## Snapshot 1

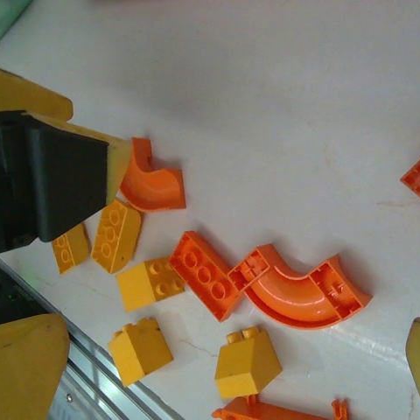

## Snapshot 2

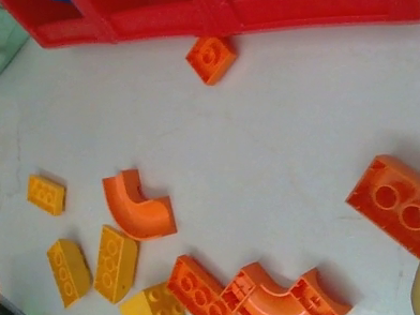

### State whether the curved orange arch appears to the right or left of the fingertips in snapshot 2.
left

